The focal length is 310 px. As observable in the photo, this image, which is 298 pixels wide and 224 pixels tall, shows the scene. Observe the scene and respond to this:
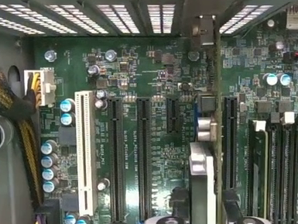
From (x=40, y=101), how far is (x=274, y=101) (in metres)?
0.16

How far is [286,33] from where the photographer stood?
0.21 meters

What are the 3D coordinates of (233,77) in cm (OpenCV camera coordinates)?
(6.2, -2.5, 21.7)

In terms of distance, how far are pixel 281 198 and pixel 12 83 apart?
0.677 ft

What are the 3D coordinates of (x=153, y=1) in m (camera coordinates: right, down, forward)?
(0.002, -0.043, 0.118)

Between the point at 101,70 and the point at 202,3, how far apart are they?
0.378 feet

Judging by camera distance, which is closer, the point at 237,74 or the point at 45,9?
the point at 45,9

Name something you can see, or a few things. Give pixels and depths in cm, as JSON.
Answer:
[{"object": "gpu", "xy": [202, 215], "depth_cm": 13.8}]

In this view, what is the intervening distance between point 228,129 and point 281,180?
5.8 cm

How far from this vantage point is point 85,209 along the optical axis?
21.8 cm

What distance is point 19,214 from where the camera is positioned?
0.698 ft

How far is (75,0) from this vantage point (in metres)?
0.12

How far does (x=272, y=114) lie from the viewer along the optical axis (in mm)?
201

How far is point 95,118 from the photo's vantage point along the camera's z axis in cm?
22.3

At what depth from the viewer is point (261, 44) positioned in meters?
0.21

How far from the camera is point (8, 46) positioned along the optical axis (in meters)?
0.20

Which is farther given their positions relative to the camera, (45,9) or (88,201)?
(88,201)
